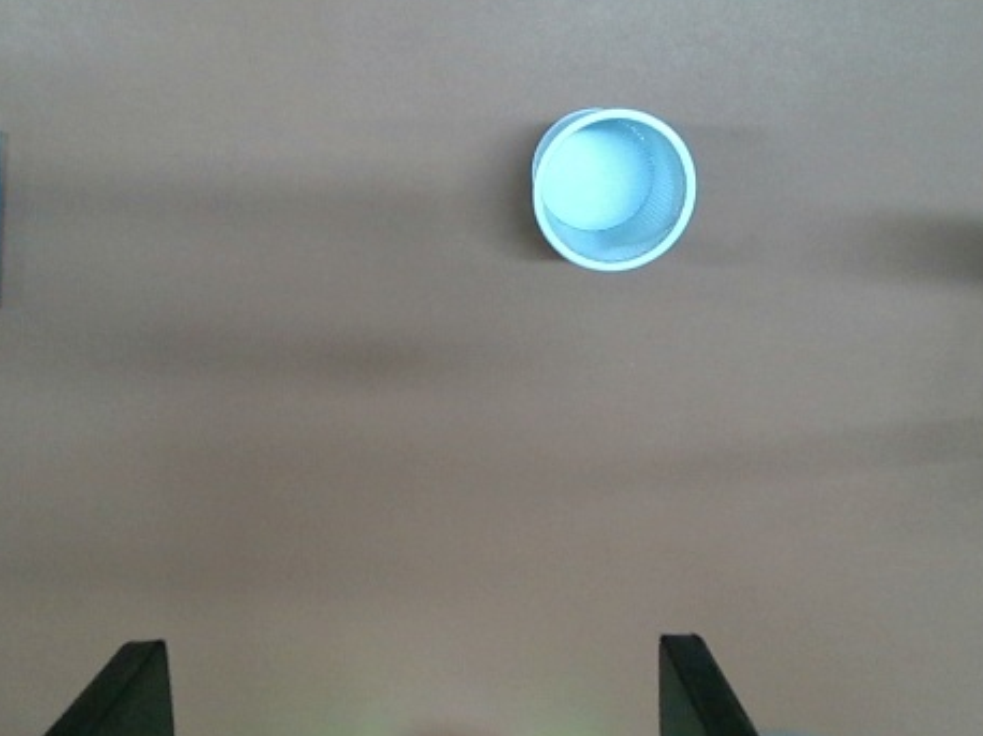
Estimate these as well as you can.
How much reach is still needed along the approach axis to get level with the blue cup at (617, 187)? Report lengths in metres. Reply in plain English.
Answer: 0.398 m from the fingertips.
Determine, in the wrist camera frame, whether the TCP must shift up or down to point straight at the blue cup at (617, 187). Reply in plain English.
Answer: Up from the camera's view.
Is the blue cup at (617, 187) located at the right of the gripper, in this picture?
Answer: yep
